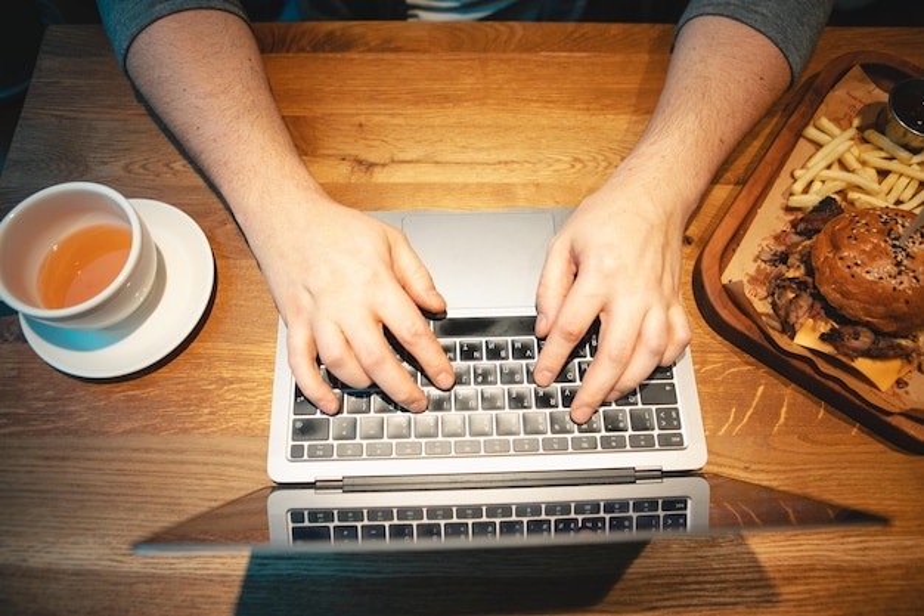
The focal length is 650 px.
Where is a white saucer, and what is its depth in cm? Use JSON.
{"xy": [151, 316], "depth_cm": 48.0}
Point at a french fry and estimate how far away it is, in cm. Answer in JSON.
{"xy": [819, 166], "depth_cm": 53.3}
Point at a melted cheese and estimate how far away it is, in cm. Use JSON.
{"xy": [859, 364], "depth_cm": 48.6}
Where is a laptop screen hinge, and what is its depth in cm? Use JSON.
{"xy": [484, 480], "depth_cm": 44.7}
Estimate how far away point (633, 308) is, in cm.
45.9
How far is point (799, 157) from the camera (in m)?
0.558
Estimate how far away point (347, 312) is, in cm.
45.5
